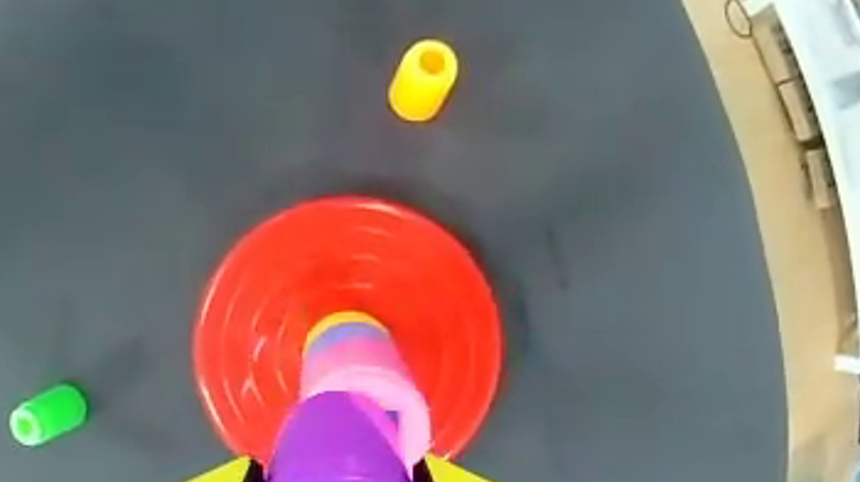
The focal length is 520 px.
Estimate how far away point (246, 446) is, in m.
0.27
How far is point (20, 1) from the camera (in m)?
0.29
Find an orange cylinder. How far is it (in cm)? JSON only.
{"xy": [423, 77], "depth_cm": 24.3}
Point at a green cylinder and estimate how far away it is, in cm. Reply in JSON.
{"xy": [47, 416], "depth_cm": 24.7}
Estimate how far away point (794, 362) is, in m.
1.02
